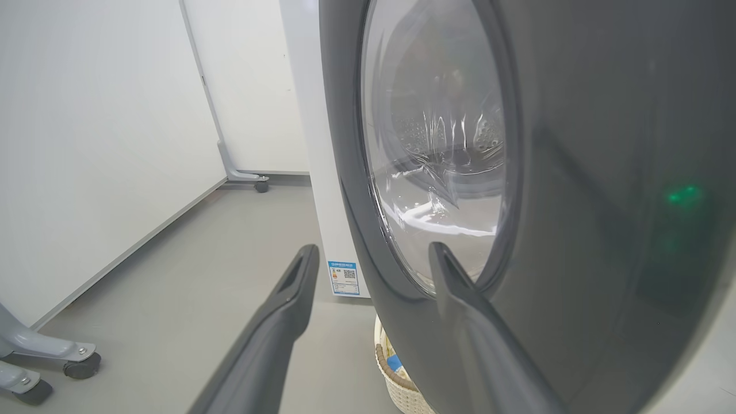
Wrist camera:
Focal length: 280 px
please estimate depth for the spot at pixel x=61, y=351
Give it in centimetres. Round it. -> 60cm
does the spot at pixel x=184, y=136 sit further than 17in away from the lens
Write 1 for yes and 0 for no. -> 1
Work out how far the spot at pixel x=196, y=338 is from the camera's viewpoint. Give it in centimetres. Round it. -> 64cm
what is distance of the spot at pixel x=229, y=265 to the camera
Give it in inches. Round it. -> 34in
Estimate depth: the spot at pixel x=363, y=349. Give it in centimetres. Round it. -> 59cm
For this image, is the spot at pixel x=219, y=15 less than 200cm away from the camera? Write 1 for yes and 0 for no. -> 1
